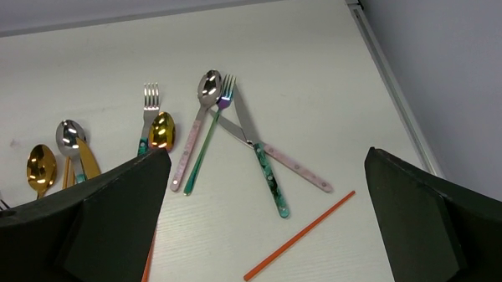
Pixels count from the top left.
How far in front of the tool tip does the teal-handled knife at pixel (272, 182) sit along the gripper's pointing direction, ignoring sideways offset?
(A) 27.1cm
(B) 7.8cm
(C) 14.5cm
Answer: (C)
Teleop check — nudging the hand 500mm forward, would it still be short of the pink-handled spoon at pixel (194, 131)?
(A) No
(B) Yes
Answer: (A)
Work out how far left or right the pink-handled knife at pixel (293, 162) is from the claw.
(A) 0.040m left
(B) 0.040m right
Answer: (B)
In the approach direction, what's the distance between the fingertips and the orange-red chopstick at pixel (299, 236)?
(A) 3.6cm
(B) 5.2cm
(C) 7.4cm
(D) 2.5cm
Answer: (C)
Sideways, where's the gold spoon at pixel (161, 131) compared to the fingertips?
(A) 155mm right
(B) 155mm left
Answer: (B)
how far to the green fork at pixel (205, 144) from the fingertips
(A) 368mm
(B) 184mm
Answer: (A)
